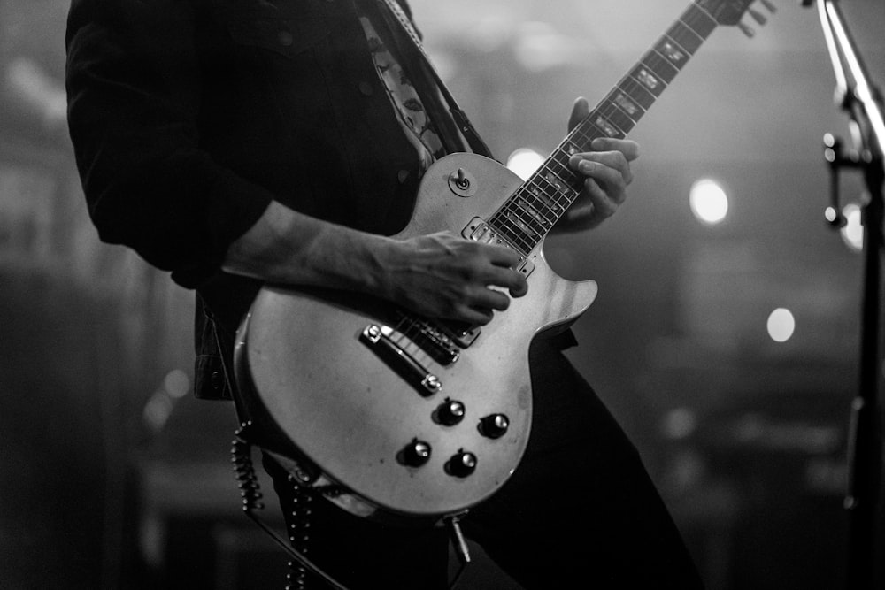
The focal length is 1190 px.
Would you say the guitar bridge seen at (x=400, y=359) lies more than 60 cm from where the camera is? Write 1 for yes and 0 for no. 1
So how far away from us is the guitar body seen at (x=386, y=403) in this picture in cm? ~117.8 cm
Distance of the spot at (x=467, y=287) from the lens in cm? ~120.7 cm
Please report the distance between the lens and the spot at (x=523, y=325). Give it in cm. ~126.6 cm
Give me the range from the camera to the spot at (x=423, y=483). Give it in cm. ~115.8 cm
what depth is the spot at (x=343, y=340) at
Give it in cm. ~118.5 cm
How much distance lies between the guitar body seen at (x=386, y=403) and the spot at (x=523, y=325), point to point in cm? ~18.4 cm
